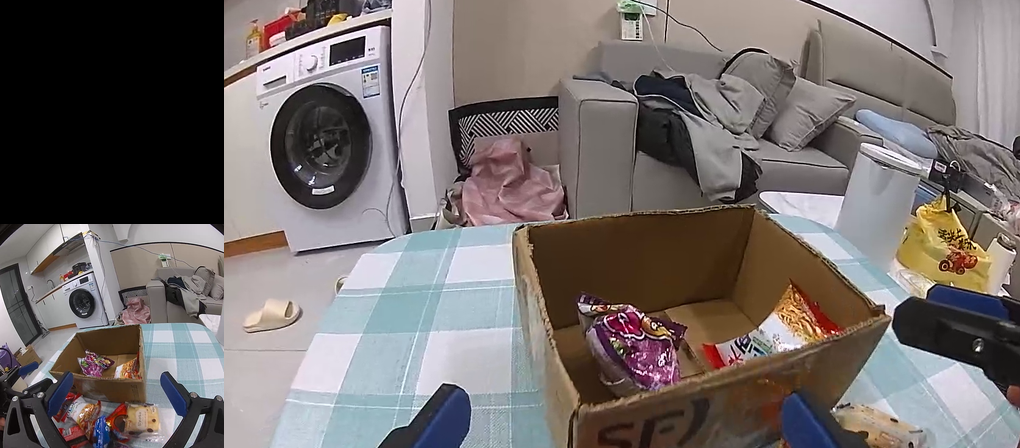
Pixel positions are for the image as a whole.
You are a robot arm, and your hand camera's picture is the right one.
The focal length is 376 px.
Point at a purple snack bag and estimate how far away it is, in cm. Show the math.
Location: (634, 346)
Edges: (585, 341), (679, 364)
Size in pixels = sqrt((679 - 585)**2 + (364 - 341)**2) = 97 px
True size ~ 7.6 cm
Distance from the camera = focal length * true size / size in pixels = 376 * 7.6 / 97 = 29.5 cm
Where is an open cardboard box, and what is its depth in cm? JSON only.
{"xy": [685, 435], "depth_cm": 20.6}
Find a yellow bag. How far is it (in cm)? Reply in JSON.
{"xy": [942, 251], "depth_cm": 72.1}
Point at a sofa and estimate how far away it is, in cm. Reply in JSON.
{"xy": [662, 183], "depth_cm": 134.6}
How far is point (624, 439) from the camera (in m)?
0.19
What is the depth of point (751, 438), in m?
0.25
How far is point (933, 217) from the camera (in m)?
0.80
